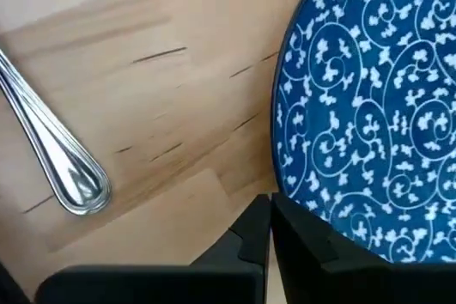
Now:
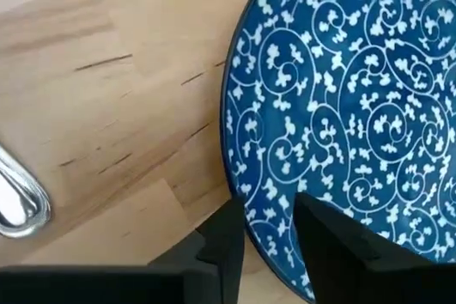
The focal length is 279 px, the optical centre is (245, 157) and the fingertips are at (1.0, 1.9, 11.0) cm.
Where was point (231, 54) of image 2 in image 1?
[284, 49]
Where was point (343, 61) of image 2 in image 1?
[391, 56]
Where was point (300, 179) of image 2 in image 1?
[341, 173]
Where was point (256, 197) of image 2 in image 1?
[300, 189]
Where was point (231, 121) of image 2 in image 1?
[281, 115]
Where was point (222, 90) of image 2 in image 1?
[274, 84]
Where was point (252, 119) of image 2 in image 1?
[299, 113]
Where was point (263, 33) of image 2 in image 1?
[314, 28]
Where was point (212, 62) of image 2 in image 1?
[259, 56]
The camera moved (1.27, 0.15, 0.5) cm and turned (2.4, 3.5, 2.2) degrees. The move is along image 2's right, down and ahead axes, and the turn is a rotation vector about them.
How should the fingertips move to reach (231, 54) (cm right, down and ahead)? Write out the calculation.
In image 1: (284, 49)
Lens distortion: small
Corrected for the turn = (284, 49) rotated by (-2.4, -3.5, -2.2) degrees = (262, 62)
Shift in x = 262 - 231 = 31 px
Pixels from centre = 262 - 245 = 17 px
Depth = (focal length * move right - pixels from centre * move ahead) / shift = (279 * 1.27 - 17 * 0.5) / 31 = (354.33 - 8.5) / 31 = 345.83 / 31 = 11.2 cm
Right of the camera = (x - centre x) * depth / focal length = (231 - 245) * 11.2 / 279 = -0.6 cm
Down from the camera = (y - centre y) * depth / focal length = (54 - 157) * 11.2 / 279 = -4.1 cm
Offset = (right, down, depth) - fingertips = (-0.6, -4.1, 11.2) - (1.0, 1.9, 11.0) = (-1.6, -6.0, 0.2) cm
Is that point where the fingertips would close? no
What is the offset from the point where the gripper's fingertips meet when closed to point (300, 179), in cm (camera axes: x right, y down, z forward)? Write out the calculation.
In image 1: (341, 173)
Lens distortion: small
Corrected for the turn = (341, 173) rotated by (-2.4, -3.5, -2.2) degrees = (323, 181)
Shift in x = 323 - 300 = 23 px
Pixels from centre = 323 - 245 = 78 px
Depth = (focal length * move right - pixels from centre * move ahead) / shift = (279 * 1.27 - 78 * 0.5) / 23 = (354.33 - 39) / 23 = 315.33 / 23 = 13.7 cm
Right of the camera = (x - centre x) * depth / focal length = (300 - 245) * 13.7 / 279 = 2.7 cm
Down from the camera = (y - centre y) * depth / focal length = (179 - 157) * 13.7 / 279 = 1.1 cm
Offset = (right, down, depth) - fingertips = (2.7, 1.1, 13.7) - (1.0, 1.9, 11.0) = (1.7, -0.8, 2.7) cm
Is that point where the fingertips would close? no
